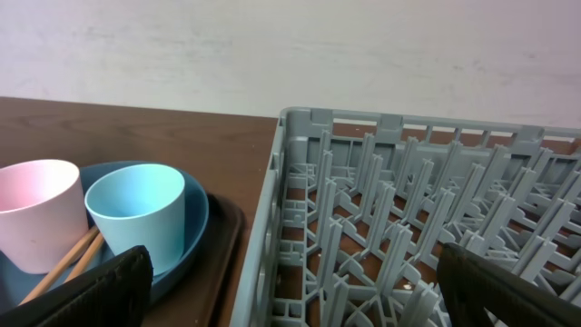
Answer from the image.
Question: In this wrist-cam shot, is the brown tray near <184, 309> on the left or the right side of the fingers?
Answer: left

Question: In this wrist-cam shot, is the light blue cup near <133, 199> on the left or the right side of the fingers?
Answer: left

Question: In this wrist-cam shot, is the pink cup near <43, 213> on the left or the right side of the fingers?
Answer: left

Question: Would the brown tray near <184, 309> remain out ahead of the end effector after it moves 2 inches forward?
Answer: yes

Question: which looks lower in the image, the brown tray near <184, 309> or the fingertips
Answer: the brown tray near <184, 309>

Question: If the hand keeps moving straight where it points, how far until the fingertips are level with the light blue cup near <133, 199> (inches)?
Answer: 6.5

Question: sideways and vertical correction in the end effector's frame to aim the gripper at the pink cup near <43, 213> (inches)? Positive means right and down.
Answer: [-7.5, 2.4]

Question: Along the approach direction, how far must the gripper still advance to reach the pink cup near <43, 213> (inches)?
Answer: 4.6

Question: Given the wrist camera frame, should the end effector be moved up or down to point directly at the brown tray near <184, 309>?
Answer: down

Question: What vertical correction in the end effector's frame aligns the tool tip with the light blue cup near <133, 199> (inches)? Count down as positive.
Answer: 3.0

